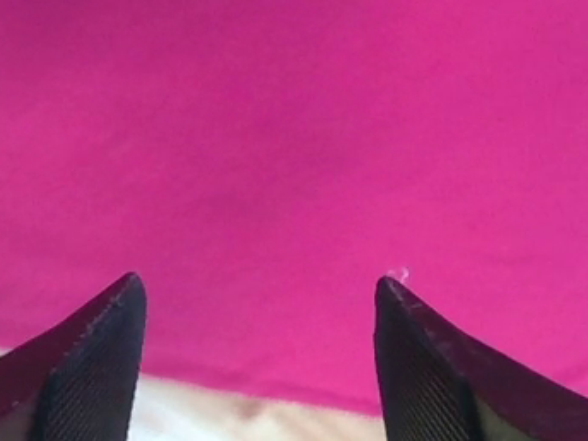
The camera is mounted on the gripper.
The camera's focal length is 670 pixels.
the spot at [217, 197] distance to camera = 21.5 centimetres
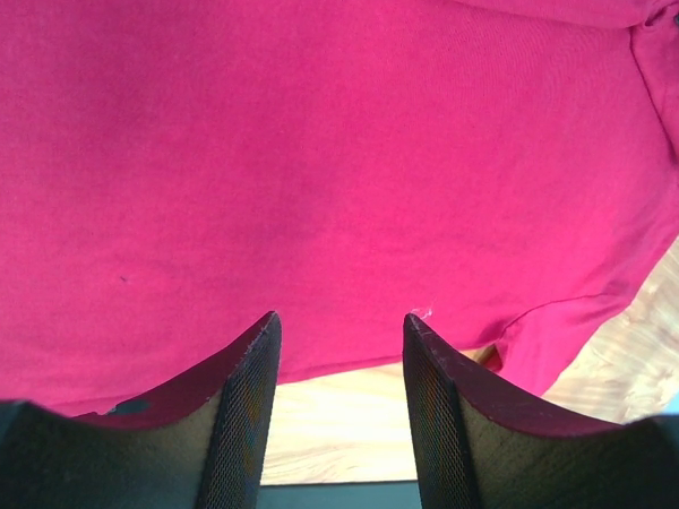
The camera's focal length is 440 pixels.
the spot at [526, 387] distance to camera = 47.2 centimetres
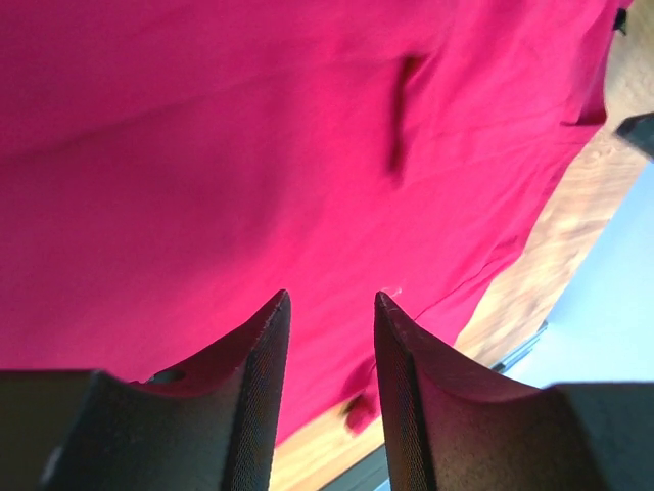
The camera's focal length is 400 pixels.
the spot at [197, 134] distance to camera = 12.2 centimetres
